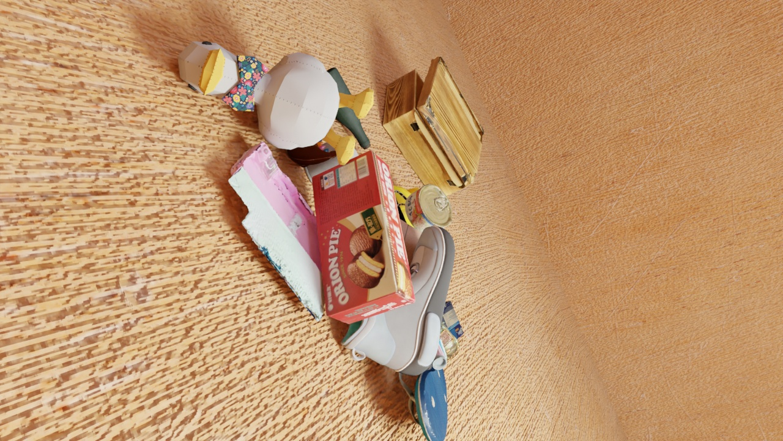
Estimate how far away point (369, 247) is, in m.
0.797
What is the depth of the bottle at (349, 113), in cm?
113.9
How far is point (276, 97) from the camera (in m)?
0.741
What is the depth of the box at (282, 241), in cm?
78.7
